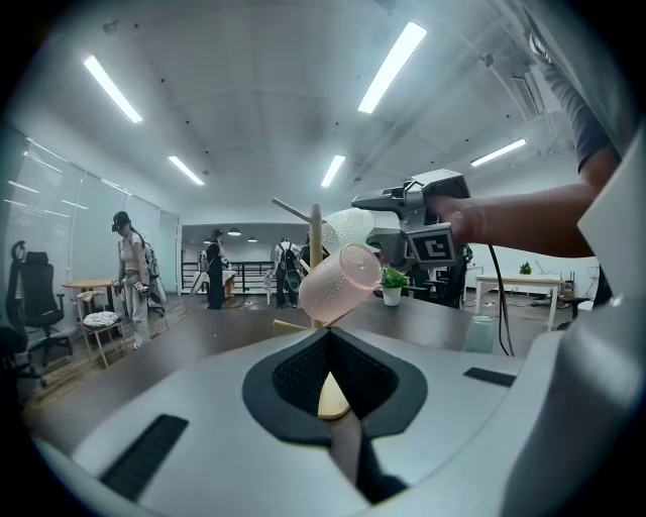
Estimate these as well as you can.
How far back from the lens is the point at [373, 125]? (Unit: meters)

2.374 m.

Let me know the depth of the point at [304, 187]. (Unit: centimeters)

452.5 cm.

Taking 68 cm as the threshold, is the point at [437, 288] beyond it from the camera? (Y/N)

Y.

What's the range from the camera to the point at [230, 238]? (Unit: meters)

5.236 m.

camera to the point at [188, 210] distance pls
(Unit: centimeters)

348.8 cm.

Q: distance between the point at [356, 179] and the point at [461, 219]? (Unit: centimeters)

358.9 cm.

